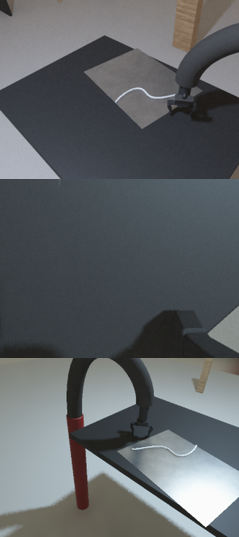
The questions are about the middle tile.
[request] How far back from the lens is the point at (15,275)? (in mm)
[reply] 141 mm, roughly.
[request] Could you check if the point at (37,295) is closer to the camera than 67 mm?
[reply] No.
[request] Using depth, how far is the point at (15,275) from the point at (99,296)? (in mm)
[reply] Approximately 35 mm.
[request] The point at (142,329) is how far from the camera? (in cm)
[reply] 15.0 cm or so.
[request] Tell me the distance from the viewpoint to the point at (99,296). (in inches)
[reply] Its depth is about 5.7 in.
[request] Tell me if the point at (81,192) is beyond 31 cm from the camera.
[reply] No.
